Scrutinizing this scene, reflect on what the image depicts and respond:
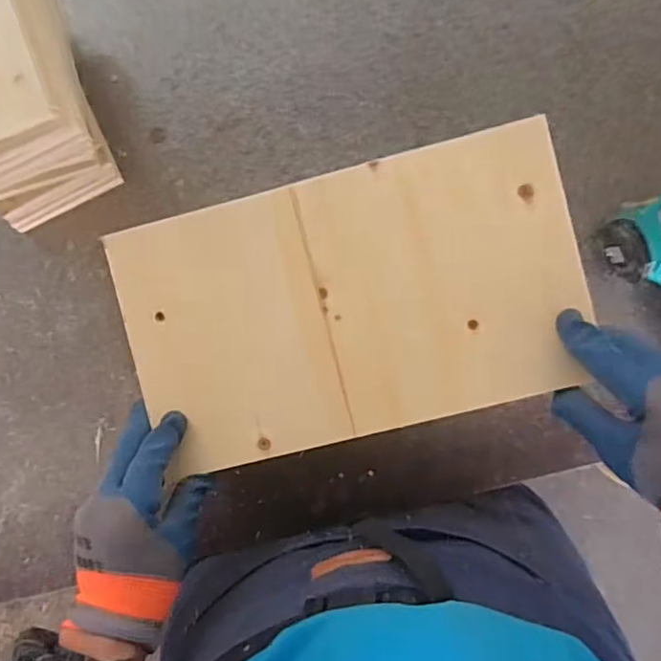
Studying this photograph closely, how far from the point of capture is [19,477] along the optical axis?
57.7 centimetres

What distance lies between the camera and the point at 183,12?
0.614 metres

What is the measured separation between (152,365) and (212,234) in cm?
11.4

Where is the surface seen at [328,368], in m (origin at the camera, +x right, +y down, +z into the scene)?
(-0.005, 0.033, 0.473)

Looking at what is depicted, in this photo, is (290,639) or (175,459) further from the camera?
(175,459)

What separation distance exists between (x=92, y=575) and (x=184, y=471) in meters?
0.101

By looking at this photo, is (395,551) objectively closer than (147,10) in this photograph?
Yes

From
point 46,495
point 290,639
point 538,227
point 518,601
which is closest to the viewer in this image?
point 290,639

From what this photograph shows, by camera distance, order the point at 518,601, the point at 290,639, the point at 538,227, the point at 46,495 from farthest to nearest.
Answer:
1. the point at 46,495
2. the point at 538,227
3. the point at 518,601
4. the point at 290,639

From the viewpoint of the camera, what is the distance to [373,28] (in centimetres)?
62.0

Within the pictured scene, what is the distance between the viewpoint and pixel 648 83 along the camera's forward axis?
619 millimetres

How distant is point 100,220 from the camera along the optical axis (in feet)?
1.947

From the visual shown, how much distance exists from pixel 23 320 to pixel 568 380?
0.500 m

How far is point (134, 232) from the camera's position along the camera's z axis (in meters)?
0.463

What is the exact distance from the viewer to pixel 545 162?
483 mm

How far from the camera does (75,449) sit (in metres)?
0.585

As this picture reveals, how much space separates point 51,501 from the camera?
1.919ft

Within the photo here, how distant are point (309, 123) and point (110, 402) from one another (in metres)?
0.340

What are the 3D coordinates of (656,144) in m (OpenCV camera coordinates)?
(0.295, -0.167, 0.615)

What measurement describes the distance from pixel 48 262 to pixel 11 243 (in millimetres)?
41

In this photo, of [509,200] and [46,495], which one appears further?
[46,495]

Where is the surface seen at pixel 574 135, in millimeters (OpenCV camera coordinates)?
(223, -179, 617)

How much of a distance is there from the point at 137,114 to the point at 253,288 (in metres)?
0.256
